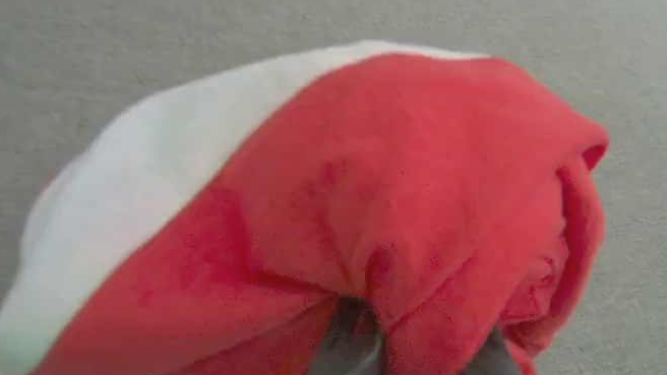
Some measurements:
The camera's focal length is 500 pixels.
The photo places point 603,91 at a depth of 30.1 centimetres.
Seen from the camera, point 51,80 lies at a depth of 19.8 centimetres.
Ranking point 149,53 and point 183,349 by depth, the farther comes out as point 149,53.
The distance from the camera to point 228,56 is 22.9 centimetres.
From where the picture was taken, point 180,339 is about 9.9 centimetres away.
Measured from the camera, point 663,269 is 23.7 centimetres away.
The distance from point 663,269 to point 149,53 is 26.4 centimetres.
